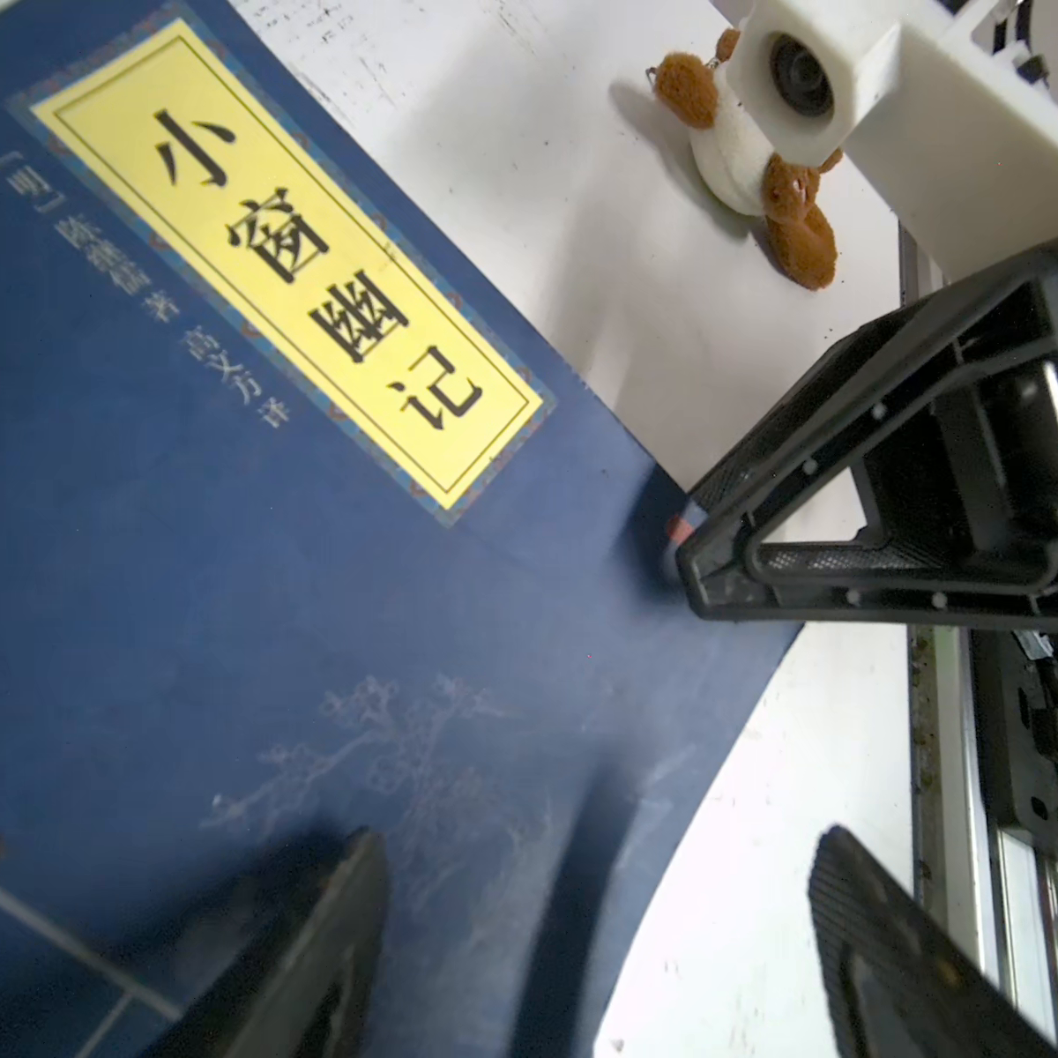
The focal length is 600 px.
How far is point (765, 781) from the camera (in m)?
0.17
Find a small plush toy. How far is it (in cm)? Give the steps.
Pixel: (766, 189)
Endpoints: (676, 52), (834, 241)
Span in pixels = √((834 - 676)² + (241 - 52)²) = 246 px
Physical span ≈ 10.3 cm
Depth = focal length · physical span / span in pixels = 600 · 10.3 / 246 = 25.1 cm
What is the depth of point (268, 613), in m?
0.10
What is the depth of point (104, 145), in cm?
10.4
